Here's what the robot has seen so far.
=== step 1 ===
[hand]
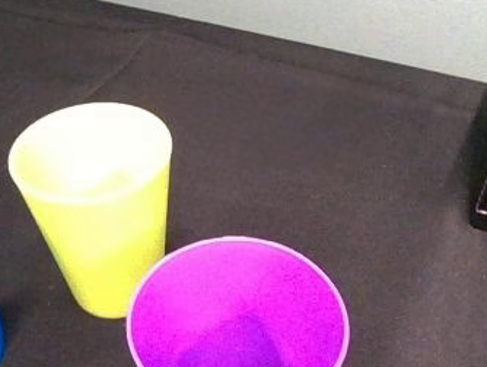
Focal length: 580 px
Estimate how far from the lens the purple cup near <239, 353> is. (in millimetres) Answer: I'd estimate 217 millimetres.
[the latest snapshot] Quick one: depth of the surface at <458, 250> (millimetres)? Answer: Approximately 299 millimetres.
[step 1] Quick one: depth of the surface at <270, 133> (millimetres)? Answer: Maybe 373 millimetres.
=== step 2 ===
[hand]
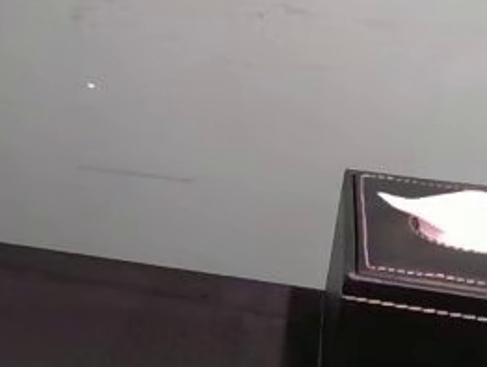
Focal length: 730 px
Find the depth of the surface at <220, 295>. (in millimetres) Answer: I'd say 463 millimetres.
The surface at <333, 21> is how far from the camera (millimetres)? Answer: 671 millimetres, roughly.
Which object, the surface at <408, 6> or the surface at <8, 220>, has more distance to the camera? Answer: Probably the surface at <8, 220>.
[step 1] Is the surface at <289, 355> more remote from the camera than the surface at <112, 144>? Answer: no
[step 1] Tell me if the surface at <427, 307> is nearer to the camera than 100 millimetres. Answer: no
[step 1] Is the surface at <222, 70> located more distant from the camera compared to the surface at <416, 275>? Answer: yes
